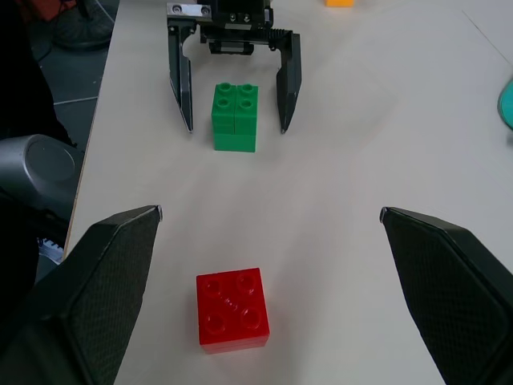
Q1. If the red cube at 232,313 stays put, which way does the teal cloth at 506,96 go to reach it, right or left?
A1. Left

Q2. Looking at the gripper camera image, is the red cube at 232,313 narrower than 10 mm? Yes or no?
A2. No

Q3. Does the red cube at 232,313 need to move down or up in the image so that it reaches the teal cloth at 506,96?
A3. Up

